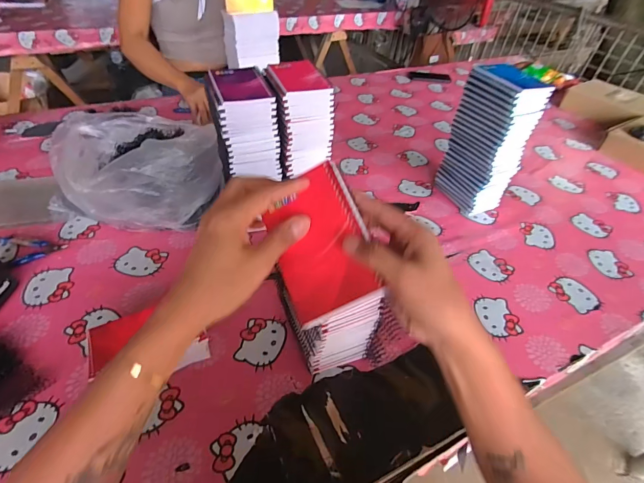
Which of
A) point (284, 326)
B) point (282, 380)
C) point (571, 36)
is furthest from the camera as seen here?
point (571, 36)

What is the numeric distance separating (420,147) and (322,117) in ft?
1.768

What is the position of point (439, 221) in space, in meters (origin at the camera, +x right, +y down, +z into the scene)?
(0.270, -0.045, 0.822)

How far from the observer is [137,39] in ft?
3.392

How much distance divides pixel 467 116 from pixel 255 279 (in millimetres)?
679

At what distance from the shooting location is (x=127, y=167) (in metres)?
0.622

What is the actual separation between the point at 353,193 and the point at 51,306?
22.85 inches

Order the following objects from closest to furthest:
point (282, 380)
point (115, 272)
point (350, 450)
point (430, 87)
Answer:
point (350, 450) < point (282, 380) < point (115, 272) < point (430, 87)

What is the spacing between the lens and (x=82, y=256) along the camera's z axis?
2.239 ft

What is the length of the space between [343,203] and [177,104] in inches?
43.34

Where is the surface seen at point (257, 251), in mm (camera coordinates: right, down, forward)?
(-52, 9, 293)

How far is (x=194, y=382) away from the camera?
0.523 meters

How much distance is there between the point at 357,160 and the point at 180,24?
73.4 cm

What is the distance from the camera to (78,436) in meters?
0.246

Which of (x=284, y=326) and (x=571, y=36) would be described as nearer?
(x=284, y=326)

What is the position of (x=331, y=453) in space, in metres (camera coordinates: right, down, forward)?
(0.012, 0.276, 0.467)

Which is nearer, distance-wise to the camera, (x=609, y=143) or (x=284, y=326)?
(x=284, y=326)

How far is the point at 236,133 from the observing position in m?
0.586

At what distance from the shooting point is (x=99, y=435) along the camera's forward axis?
251mm

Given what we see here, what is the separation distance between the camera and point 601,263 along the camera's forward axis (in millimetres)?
757

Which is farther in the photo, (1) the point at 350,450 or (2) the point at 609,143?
(2) the point at 609,143

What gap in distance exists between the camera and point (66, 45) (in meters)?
1.835

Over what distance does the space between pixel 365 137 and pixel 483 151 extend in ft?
1.357
